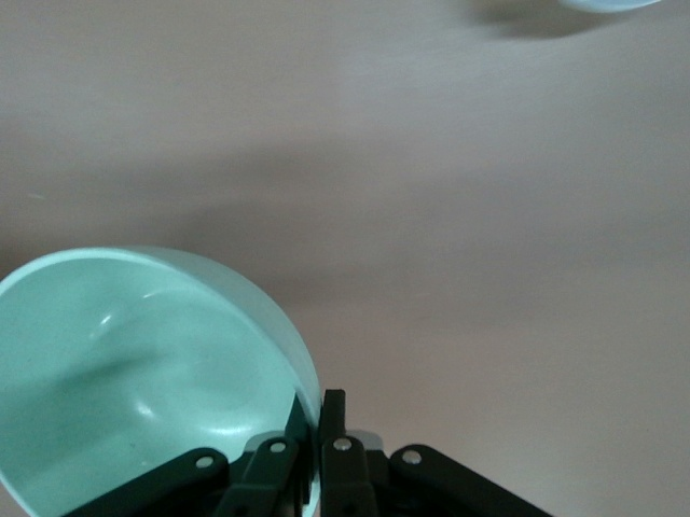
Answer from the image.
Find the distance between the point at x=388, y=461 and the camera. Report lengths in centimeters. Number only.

11.4

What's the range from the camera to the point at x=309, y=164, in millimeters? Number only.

318

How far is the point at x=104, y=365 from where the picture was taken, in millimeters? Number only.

174

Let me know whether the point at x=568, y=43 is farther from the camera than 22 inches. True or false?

false

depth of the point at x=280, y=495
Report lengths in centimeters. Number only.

9.4

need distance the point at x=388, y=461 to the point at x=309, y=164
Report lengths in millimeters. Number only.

244

